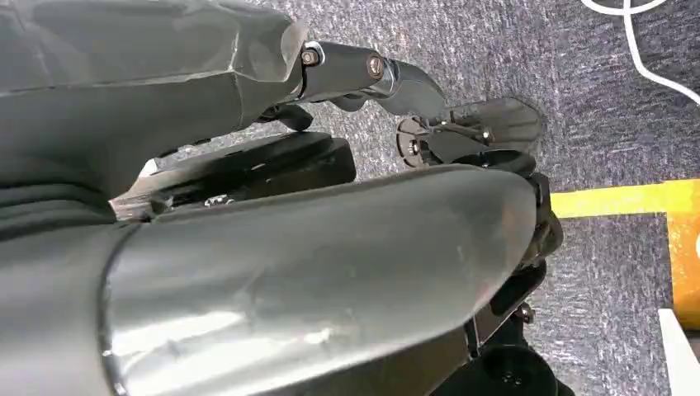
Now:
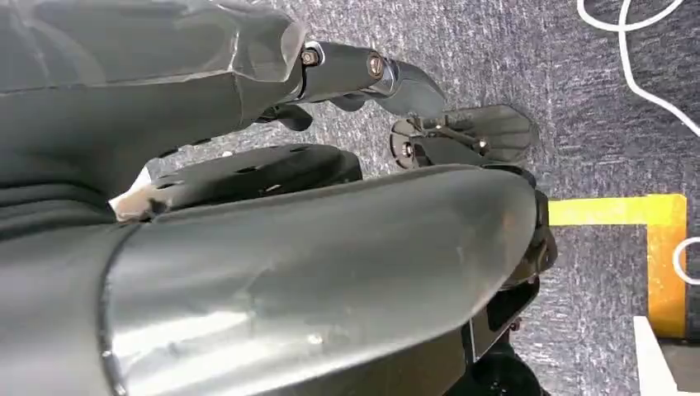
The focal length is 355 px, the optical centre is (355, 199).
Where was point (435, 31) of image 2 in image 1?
[436, 28]
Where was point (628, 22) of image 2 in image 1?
[633, 5]
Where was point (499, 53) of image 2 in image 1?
[502, 45]
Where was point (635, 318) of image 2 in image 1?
[659, 311]
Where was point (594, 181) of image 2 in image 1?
[608, 170]
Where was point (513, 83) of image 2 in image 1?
[518, 75]
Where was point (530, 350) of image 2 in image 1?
[550, 348]
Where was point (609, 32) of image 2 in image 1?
[614, 17]
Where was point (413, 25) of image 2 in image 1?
[414, 24]
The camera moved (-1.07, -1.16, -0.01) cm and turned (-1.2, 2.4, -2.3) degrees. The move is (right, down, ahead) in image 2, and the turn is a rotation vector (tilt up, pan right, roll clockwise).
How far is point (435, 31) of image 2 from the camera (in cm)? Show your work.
In image 1: (436, 28)
Lens distortion: small
Corrected for the turn = (436, 28) rotated by (1.2, -2.4, 2.3) degrees = (428, 23)
Disparity in y = 23 − 31 = -8 px, too small to triangulate
Depth by eye ≈ 55.6 cm
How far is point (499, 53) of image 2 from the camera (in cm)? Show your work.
In image 1: (502, 45)
Lens distortion: small
Corrected for the turn = (502, 45) rotated by (1.2, -2.4, 2.3) degrees = (492, 44)
Disparity in y = 44 − 53 = -9 px, too small to triangulate
Depth by eye ≈ 52.5 cm
